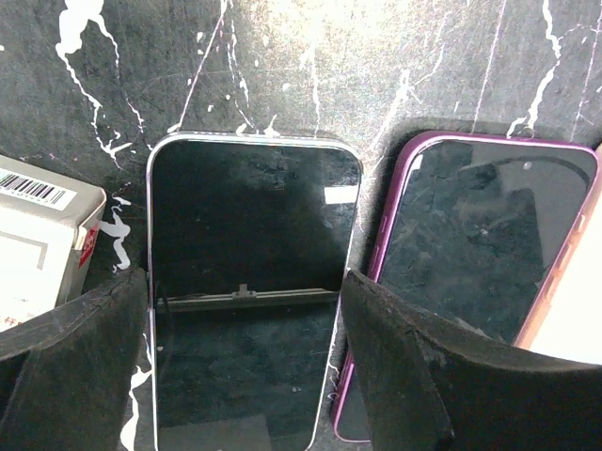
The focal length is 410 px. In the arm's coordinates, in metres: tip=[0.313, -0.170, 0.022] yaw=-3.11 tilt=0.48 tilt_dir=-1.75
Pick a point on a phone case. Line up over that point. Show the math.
Phone case: pixel (587, 326)
Where the gripper would land: (242, 277)
Offset right in the picture ≈ 0.153 m
Offset up in the picture ≈ -0.035 m
Picture right, in the arm's axes = (cos(yaw), sin(yaw)) = (cos(-3.11), sin(-3.11)) = (-1.000, -0.032)
Picture up, in the arm's axes = (-sin(yaw), cos(yaw)) = (0.032, -1.000)
Move = offset right * picture right + offset up * picture up = 0.153 * (-1.000, -0.032) + (-0.035) * (0.032, -1.000) = (-0.154, 0.030) m
Goal = tip + move = (0.313, -0.170) + (-0.154, 0.030) = (0.159, -0.140) m
Length of the move = sqrt((-0.154)^2 + 0.030^2) = 0.157 m
Lined up before moving (within 0.02 m)? 0.157 >= 0.02, so no
